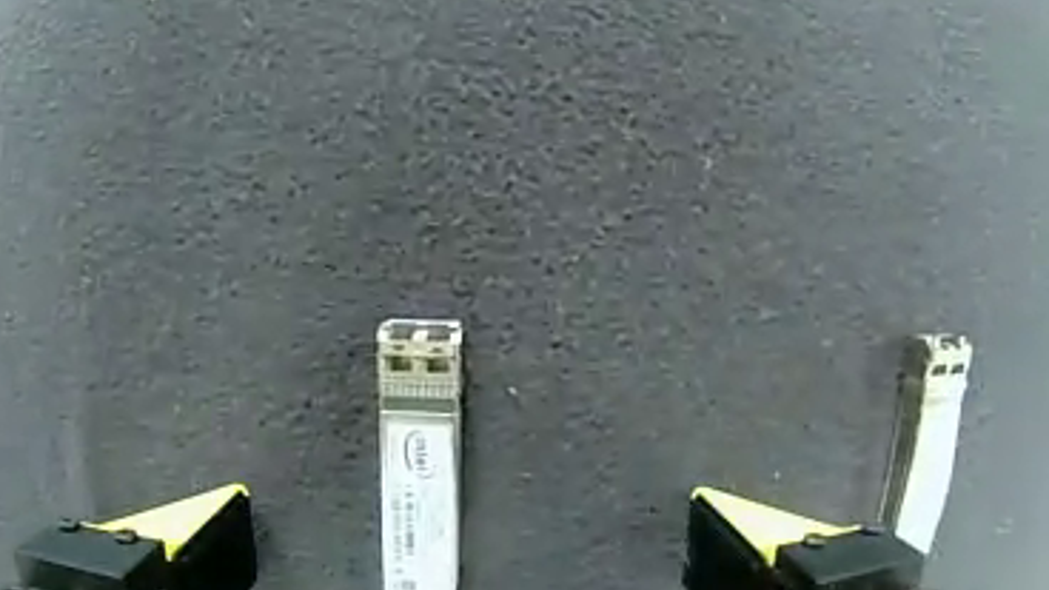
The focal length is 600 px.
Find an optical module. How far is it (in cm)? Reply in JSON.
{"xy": [420, 505], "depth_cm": 10.0}
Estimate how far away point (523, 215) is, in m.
0.106
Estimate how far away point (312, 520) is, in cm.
10.5
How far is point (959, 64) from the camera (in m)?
0.105
